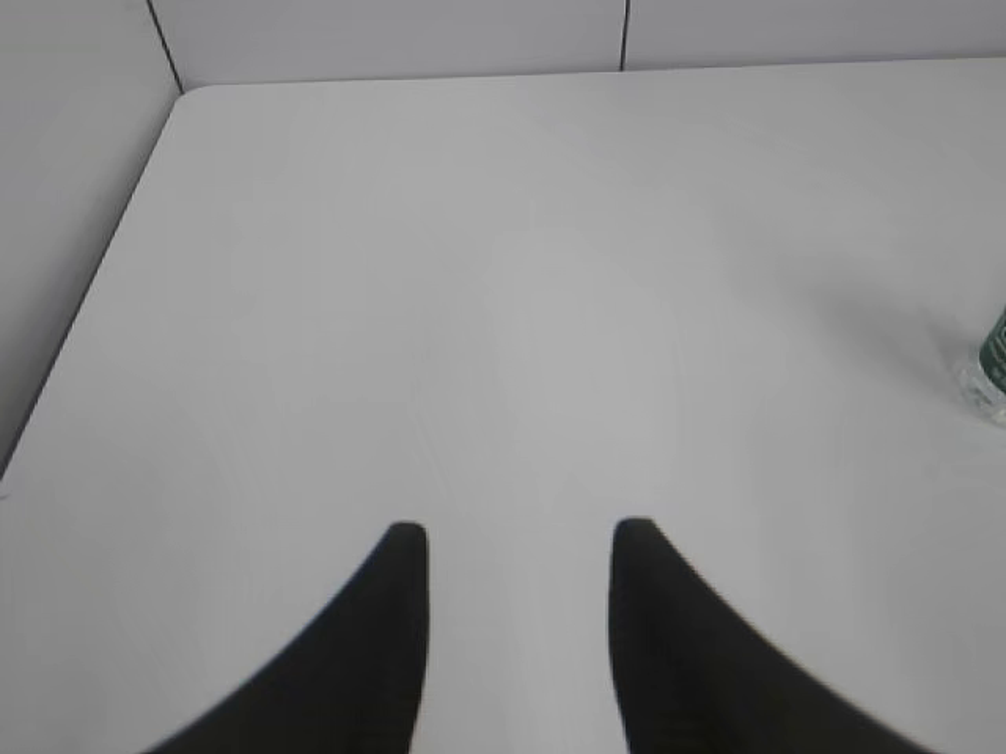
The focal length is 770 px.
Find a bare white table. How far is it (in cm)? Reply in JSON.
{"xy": [473, 314], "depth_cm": 50.0}
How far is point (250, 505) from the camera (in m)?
0.411
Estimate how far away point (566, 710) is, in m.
0.334
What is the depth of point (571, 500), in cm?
40.3
